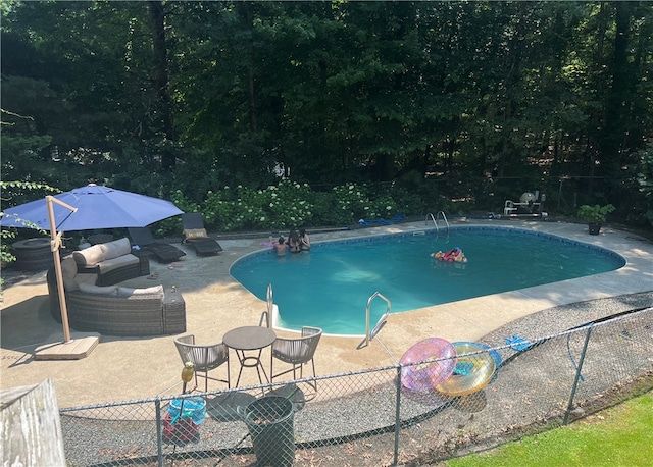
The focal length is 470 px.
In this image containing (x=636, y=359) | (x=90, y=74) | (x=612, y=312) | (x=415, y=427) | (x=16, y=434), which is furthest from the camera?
(x=90, y=74)

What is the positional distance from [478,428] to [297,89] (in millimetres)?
14445

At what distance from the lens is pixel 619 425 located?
5.46m

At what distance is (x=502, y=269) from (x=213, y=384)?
9373mm

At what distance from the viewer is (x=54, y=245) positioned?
6723 millimetres

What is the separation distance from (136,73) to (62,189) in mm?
6564

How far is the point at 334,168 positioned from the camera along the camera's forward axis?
20188mm

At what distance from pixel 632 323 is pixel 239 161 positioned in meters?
14.0

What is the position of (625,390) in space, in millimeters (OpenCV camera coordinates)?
(3970, 2077, 6215)

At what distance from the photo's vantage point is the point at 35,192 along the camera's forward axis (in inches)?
521

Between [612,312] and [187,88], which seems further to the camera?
[187,88]

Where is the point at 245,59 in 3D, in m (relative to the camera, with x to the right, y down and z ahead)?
(-2.94, -6.30, 16.97)

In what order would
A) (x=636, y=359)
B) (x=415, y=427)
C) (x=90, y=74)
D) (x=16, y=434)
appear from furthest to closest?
(x=90, y=74), (x=636, y=359), (x=415, y=427), (x=16, y=434)

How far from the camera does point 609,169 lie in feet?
61.7

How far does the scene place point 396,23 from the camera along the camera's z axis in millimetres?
17656

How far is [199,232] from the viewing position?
13.3 meters

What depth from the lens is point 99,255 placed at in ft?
31.1

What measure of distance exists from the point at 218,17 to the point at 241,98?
372cm

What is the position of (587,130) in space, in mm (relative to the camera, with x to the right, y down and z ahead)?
(11149, -4429, 20047)

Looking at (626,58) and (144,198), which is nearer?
(144,198)

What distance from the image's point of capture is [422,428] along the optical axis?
17.7 feet

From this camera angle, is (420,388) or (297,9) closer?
(420,388)

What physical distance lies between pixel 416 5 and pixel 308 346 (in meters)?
16.2
